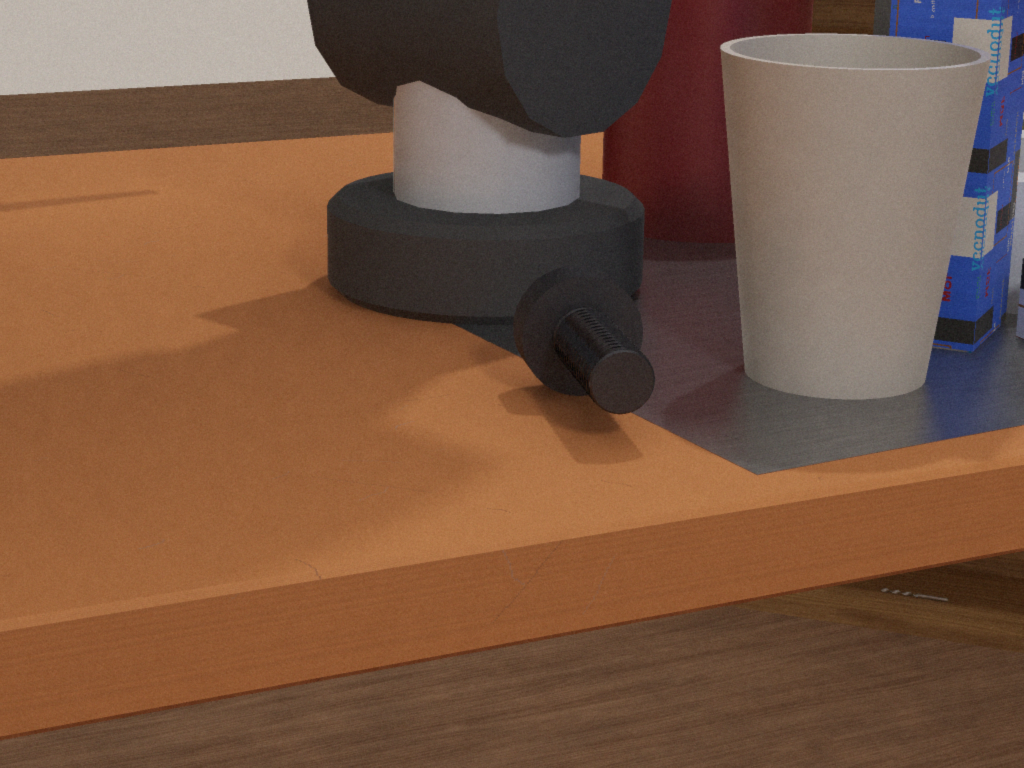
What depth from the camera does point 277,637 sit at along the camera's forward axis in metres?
0.501

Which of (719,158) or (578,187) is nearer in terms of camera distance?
(578,187)

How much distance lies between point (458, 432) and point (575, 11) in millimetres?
176

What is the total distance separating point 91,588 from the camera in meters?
0.489

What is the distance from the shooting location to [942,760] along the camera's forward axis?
1.769m

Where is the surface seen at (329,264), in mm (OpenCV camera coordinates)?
(-67, -44, 756)

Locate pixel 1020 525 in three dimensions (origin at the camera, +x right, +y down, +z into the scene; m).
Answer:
(0.146, 0.041, 0.597)

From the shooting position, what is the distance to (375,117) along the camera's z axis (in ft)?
15.961

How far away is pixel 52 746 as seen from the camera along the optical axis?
5.805 feet

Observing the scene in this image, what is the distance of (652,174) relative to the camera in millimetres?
846

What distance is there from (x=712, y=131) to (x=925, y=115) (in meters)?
0.229

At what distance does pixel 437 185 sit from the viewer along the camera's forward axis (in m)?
0.731

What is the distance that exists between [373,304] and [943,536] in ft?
0.768

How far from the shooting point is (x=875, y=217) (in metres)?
0.618

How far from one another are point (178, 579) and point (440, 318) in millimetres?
241

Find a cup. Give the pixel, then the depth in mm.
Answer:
(846, 202), 617 mm

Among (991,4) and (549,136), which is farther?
(549,136)

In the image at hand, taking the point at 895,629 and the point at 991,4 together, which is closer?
the point at 991,4
